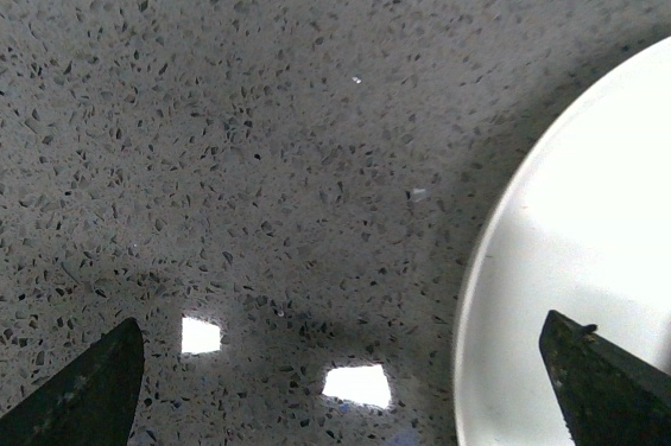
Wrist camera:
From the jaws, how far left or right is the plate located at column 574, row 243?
68 mm to the right
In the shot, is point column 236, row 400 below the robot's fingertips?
Yes
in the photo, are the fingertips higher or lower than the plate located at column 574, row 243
Lower
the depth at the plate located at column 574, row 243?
Approx. 131 mm
